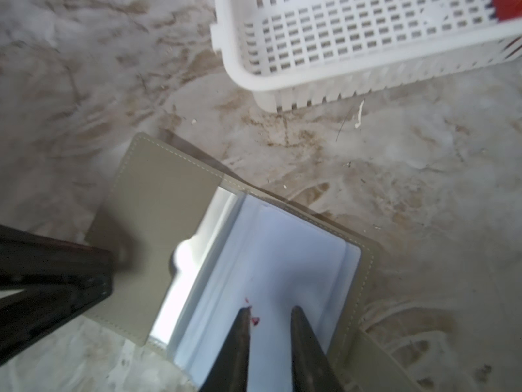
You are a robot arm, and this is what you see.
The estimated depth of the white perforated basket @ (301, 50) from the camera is 0.149 meters.
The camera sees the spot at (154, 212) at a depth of 0.135 meters.
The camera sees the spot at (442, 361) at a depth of 0.110 meters.
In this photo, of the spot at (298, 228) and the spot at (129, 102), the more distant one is the spot at (129, 102).
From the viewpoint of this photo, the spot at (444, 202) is 0.123 meters away.
